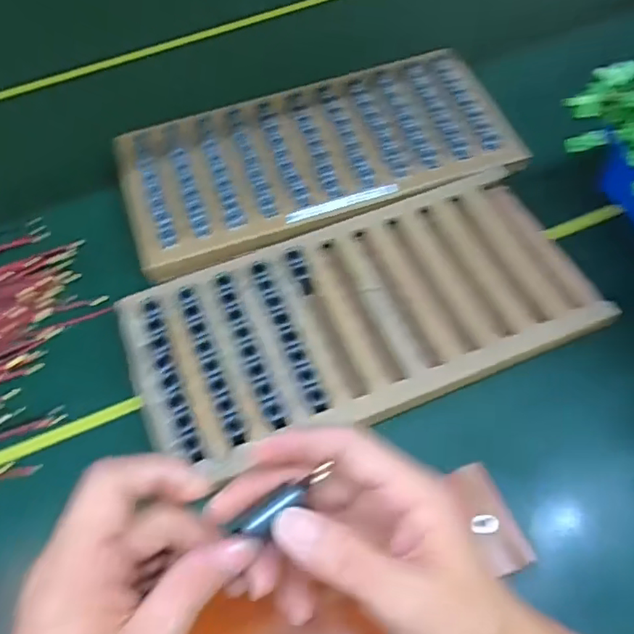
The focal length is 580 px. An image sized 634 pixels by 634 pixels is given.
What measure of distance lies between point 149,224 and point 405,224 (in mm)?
229

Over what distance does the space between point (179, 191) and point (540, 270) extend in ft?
1.080

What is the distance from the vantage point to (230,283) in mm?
478

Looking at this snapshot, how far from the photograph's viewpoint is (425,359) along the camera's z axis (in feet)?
1.449

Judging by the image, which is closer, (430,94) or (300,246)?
(300,246)

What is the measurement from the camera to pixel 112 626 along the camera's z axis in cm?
23.1

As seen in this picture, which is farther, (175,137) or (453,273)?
(175,137)

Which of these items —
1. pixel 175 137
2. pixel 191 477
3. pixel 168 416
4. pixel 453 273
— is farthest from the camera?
pixel 175 137

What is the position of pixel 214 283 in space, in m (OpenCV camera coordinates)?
(-0.085, -0.028, 0.480)

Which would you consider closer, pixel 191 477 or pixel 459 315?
pixel 191 477

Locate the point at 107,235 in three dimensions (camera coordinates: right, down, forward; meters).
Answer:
(-0.198, -0.077, 0.547)

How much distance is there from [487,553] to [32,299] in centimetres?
42.2

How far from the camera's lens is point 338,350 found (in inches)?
17.53

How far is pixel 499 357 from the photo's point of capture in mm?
440

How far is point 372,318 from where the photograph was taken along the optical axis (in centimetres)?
46.1

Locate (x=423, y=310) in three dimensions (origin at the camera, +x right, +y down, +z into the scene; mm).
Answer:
(87, -6, 468)

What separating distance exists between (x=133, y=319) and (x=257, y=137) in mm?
223

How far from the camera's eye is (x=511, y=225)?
0.520 m

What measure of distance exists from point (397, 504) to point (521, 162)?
397 millimetres

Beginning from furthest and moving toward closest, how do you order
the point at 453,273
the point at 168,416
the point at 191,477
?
the point at 453,273, the point at 168,416, the point at 191,477

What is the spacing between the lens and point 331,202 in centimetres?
52.5

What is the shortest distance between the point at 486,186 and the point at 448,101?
104 mm

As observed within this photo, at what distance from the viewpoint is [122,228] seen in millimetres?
550
